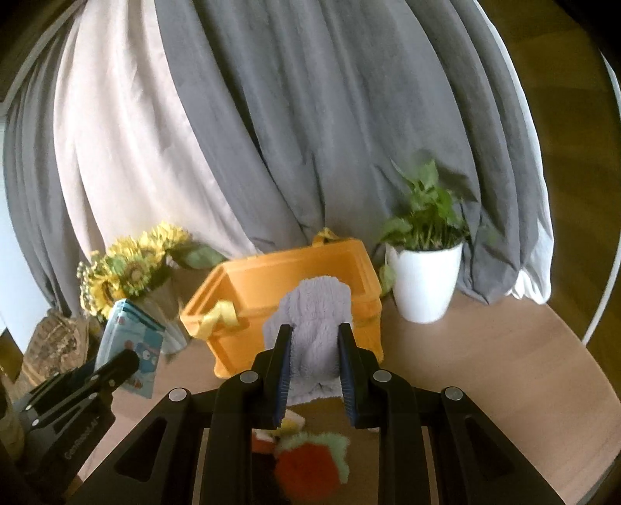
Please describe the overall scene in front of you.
A black two-fingered gripper reaches over a wooden table, with a bunched pale purple-grey cloth between its fingers. An orange basket, yellow flowers, a leafy plant in a white pot and a red and green soft-looking item are on or around the table. Grey and pale curtains hang behind them.
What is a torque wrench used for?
It tightens a bolt or nut to a set amount of turning force.
I'd like the distance from the camera to the point at (243, 246).
About 55.4 cm from the camera.
Could you estimate how far the orange-green plush @ (310, 458) is from the camera?
It's roughly 19.1 cm from the lens.
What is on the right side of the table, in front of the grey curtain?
A green plant in a white pot
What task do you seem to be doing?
I seem to be moving a soft cloth into or out of an orange basket.
